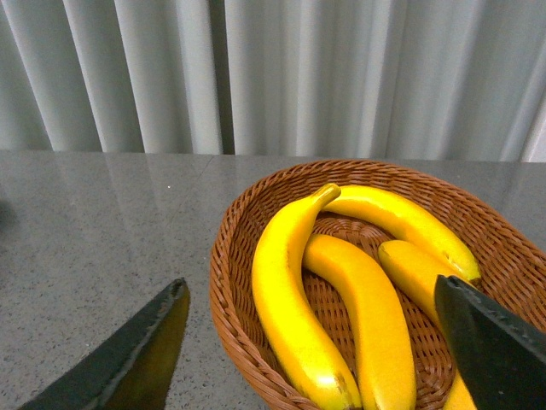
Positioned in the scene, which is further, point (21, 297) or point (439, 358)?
point (21, 297)

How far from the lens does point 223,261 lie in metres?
0.263

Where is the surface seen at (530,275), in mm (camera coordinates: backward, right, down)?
(-263, 201, 52)

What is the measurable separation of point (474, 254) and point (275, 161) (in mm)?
369

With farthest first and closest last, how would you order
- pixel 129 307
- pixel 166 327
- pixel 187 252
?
pixel 187 252 > pixel 129 307 > pixel 166 327

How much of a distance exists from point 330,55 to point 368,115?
12.2 centimetres

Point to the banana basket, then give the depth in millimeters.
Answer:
(230, 255), 282 millimeters

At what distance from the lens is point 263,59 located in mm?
577

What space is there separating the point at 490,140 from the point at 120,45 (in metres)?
0.682

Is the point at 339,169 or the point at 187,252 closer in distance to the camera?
the point at 187,252

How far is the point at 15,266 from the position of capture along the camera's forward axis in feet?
1.165

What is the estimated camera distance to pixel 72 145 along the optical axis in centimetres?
66.1

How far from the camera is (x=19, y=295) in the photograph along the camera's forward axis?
31.8cm

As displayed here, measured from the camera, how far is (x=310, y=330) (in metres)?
0.217

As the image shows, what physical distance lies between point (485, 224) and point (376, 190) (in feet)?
0.376

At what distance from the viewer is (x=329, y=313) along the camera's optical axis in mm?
292

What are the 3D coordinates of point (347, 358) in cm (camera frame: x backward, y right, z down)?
(-25.2, 5.5, 11.1)

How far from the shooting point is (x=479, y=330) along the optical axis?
0.080 metres
